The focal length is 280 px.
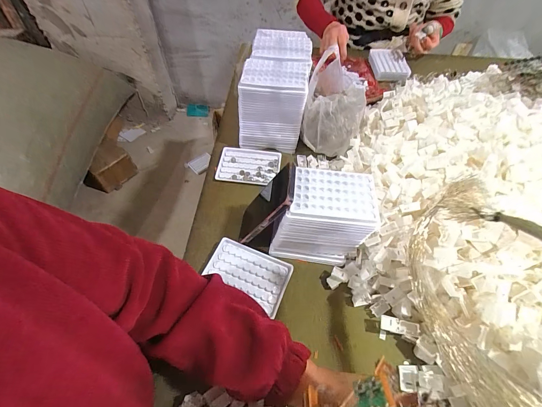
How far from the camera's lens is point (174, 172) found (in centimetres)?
148.1

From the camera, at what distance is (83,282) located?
0.23 m

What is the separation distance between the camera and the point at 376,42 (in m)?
0.98

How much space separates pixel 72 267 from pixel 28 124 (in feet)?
3.50

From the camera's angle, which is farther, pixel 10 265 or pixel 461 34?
pixel 461 34

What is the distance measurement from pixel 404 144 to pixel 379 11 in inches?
26.69

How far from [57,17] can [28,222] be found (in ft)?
4.76

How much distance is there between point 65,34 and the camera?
1.24 metres

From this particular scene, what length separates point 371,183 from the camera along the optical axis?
41.3cm

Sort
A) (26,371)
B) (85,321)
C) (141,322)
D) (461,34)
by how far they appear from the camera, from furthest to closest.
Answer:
(461,34), (141,322), (85,321), (26,371)

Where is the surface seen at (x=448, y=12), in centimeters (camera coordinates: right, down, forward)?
(62.1, -67.0, 97.4)

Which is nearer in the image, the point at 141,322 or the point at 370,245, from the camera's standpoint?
the point at 141,322

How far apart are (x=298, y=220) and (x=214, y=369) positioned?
204mm

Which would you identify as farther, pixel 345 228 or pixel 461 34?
pixel 461 34

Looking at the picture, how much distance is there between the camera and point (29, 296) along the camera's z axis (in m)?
0.19

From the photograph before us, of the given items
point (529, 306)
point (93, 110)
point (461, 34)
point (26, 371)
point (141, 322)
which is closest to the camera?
point (26, 371)

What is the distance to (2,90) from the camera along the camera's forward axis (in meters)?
0.97

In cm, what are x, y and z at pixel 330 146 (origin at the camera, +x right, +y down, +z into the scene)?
(12.4, -11.8, 57.5)

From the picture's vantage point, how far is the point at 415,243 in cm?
37.4

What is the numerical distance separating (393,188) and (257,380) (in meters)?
0.33

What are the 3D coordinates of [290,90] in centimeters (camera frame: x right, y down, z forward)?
(3.5, -20.3, 49.9)

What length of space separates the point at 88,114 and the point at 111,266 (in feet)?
3.33

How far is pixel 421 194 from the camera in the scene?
1.403ft
